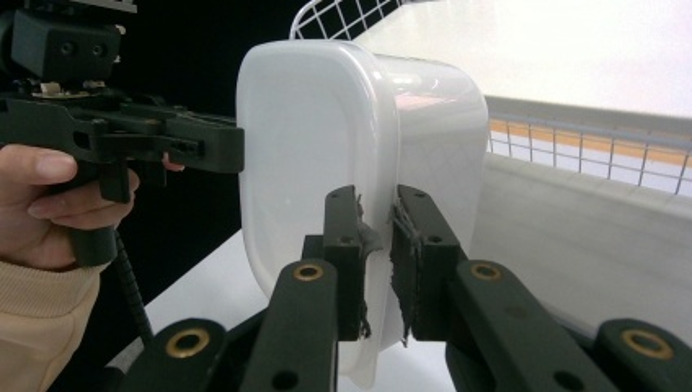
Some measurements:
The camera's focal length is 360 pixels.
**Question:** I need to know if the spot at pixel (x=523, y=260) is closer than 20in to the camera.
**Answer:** yep

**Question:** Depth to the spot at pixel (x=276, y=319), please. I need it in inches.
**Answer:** 2.2in or so.

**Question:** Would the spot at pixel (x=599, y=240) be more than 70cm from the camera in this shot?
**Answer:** nope

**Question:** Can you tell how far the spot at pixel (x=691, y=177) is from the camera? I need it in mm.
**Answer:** That's 317mm.

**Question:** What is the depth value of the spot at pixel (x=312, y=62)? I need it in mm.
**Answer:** About 130mm from the camera.

